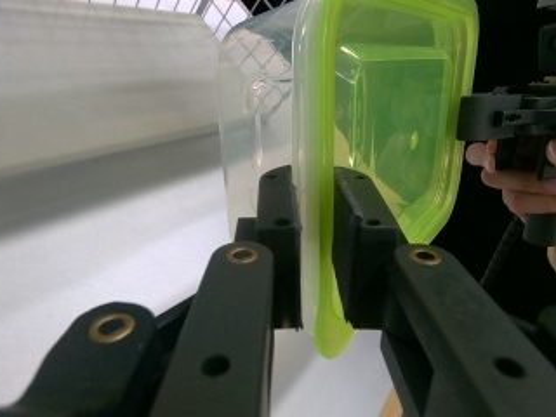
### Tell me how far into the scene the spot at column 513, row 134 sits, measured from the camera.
The range from the camera to the spot at column 513, row 134 is 22 cm.

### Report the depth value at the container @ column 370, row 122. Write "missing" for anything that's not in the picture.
The distance from the camera to the container @ column 370, row 122 comes out to 18 cm.

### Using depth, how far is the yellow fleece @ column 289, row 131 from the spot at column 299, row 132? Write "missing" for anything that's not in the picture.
missing

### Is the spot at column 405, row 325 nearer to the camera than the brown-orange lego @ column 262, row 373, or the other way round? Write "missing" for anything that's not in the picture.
missing

